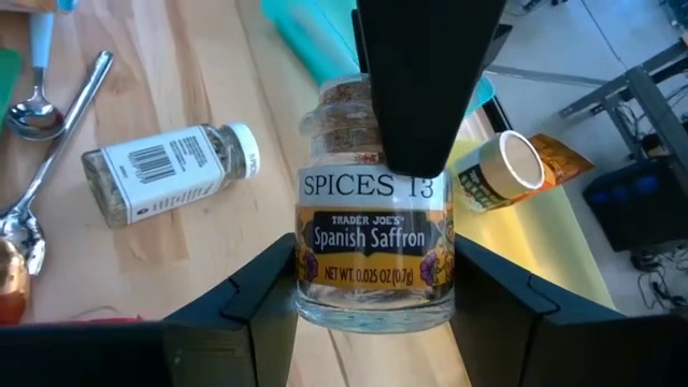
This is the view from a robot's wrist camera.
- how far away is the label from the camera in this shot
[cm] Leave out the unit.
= 8.4
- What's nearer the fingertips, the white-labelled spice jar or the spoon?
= white-labelled spice jar
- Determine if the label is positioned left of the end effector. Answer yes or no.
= Yes.
